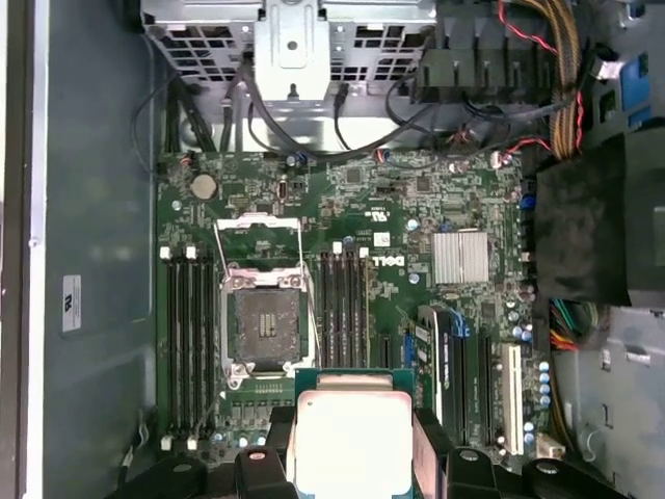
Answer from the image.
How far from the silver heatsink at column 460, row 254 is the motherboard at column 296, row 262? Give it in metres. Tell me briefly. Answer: I'd say 0.134 m.
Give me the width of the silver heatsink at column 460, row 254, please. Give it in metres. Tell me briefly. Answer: Something like 0.046 m.
